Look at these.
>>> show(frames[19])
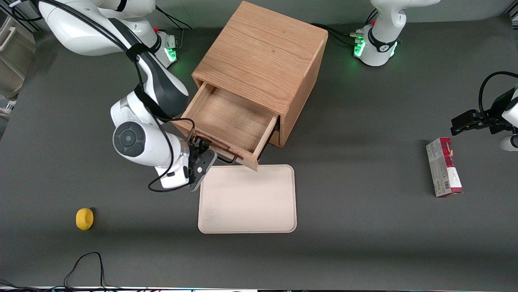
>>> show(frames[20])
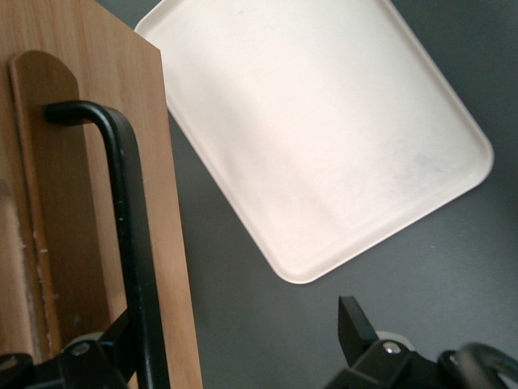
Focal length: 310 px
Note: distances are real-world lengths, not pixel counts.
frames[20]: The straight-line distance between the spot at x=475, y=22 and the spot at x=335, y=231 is 269mm.
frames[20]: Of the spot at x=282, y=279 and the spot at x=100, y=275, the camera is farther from the spot at x=282, y=279.
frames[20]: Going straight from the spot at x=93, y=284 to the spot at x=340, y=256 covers 291mm.
